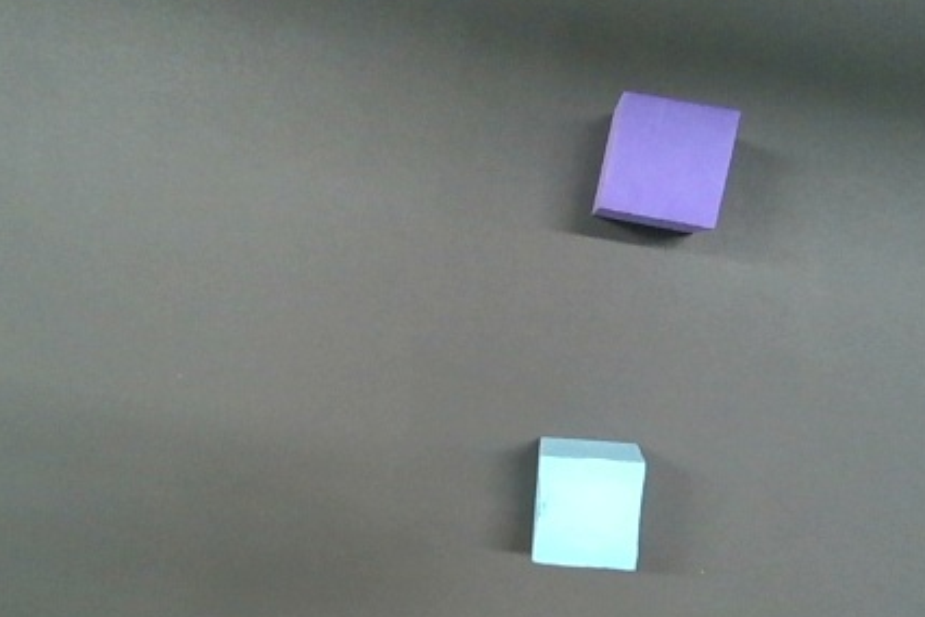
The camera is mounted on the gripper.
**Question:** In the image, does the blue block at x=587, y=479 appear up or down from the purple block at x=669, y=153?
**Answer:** down

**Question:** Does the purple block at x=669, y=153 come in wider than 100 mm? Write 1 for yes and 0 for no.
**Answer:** 0

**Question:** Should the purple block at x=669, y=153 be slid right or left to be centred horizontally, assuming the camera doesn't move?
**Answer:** left

